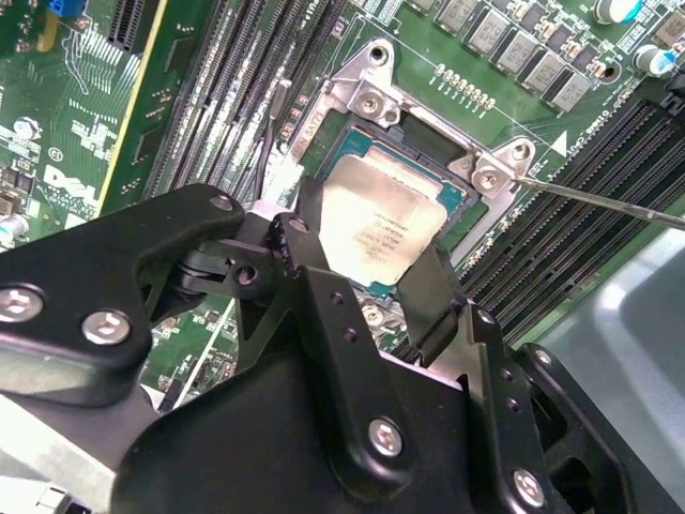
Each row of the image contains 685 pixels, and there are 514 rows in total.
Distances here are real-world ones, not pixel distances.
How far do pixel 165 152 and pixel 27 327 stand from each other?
10.2 centimetres

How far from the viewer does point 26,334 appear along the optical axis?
5.6 centimetres

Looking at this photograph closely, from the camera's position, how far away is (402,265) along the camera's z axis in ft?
0.52

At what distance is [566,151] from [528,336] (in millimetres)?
80

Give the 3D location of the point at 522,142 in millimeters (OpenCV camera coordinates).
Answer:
(60, -36, 139)

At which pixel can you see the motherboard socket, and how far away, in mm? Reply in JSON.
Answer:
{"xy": [369, 102], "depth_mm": 132}

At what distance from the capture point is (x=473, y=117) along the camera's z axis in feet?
0.45

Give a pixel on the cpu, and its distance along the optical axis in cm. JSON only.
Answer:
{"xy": [380, 214], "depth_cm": 14.9}

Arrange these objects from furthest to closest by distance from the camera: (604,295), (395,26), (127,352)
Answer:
(604,295), (395,26), (127,352)

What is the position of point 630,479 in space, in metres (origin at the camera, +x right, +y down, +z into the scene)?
(0.059, 0.046, 0.086)

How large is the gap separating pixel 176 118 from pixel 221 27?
0.109 ft

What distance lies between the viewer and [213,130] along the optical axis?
0.468 feet

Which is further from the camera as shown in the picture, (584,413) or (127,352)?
(584,413)

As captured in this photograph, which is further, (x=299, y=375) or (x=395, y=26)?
(x=395, y=26)

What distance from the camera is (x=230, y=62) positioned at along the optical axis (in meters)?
0.13

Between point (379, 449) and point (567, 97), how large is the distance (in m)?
0.12

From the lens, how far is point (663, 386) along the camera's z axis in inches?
5.09

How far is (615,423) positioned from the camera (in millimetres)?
136

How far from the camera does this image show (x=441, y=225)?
0.491ft
